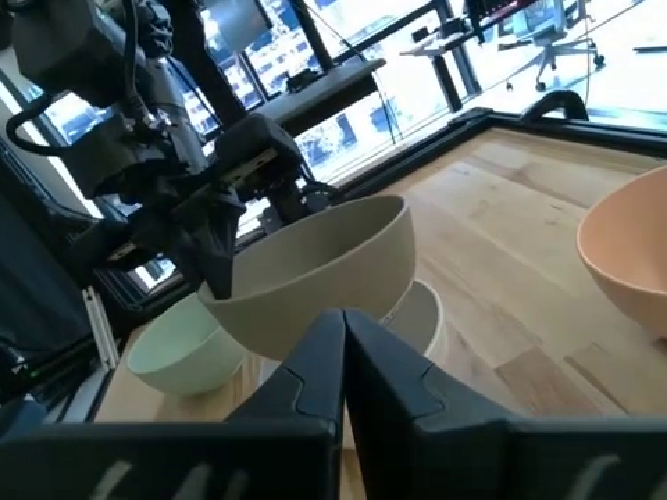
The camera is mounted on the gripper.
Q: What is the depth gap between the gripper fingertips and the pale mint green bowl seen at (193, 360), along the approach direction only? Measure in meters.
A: Approximately 0.305 m.
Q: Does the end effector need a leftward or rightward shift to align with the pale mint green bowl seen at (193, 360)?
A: Left, I think.
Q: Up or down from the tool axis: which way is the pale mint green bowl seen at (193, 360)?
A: Go down.
